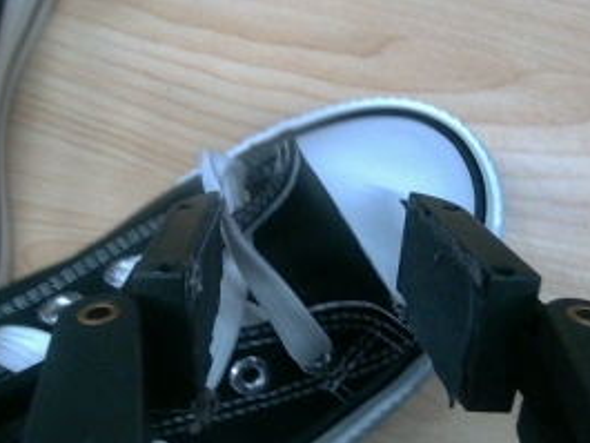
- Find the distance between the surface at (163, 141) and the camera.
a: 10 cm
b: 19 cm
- b
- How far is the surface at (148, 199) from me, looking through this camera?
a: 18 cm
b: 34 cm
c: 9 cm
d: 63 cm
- a
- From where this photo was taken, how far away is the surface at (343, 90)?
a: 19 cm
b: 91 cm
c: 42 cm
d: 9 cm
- a
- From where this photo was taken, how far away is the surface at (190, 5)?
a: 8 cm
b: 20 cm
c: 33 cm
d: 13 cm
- b
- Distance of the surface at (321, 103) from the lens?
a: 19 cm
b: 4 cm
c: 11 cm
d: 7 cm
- a
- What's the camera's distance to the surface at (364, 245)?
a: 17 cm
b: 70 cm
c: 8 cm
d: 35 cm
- a
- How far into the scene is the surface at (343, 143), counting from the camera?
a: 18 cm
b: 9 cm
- a
